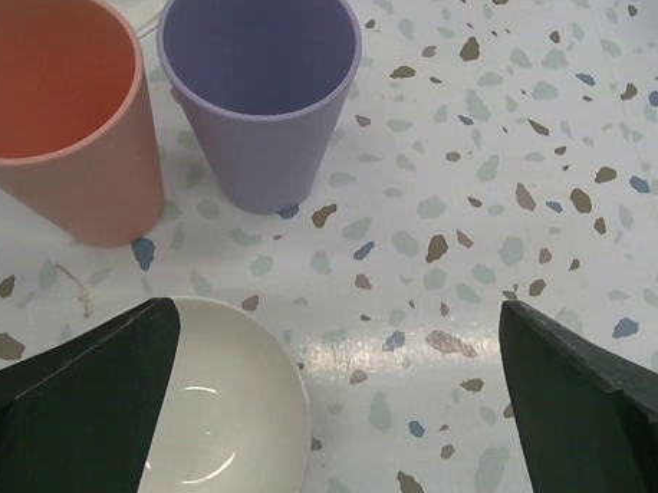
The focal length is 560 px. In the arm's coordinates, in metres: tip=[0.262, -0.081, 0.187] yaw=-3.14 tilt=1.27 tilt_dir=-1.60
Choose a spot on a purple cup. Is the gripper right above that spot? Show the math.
Purple cup: pixel (259, 38)
Spot straight below the gripper: (312, 398)
Gap right in the image ~ -0.038 m
Gap up in the image ~ 0.166 m
Image right, in the arm's axes = (cos(yaw), sin(yaw)) = (cos(-3.14), sin(-3.14)) = (-1.000, -0.002)
Image up, in the arm's axes = (-sin(yaw), cos(yaw)) = (0.002, -1.000)
Move = gap right * image right + gap up * image up = -0.038 * (-1.000, -0.002) + 0.166 * (0.002, -1.000) = (0.038, -0.166) m
New position = tip + move = (0.262, -0.081) + (0.038, -0.166) = (0.300, -0.247) m
Distance to move = sqrt(0.038**2 + (-0.166)**2) = 0.170 m
Lined up (within 0.02 m)? 0.170 >= 0.02, so no
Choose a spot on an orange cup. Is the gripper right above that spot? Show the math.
Orange cup: pixel (25, 86)
Spot straight below the gripper: (312, 398)
Gap right in the image ~ -0.147 m
Gap up in the image ~ 0.129 m
Image right, in the arm's axes = (cos(yaw), sin(yaw)) = (cos(-3.14), sin(-3.14)) = (-1.000, -0.002)
Image up, in the arm's axes = (-sin(yaw), cos(yaw)) = (0.002, -1.000)
Move = gap right * image right + gap up * image up = -0.147 * (-1.000, -0.002) + 0.129 * (0.002, -1.000) = (0.147, -0.129) m
New position = tip + move = (0.262, -0.081) + (0.147, -0.129) = (0.409, -0.210) m
Distance to move = sqrt(0.147**2 + (-0.129)**2) = 0.196 m
Lined up (within 0.02 m)? 0.196 >= 0.02, so no
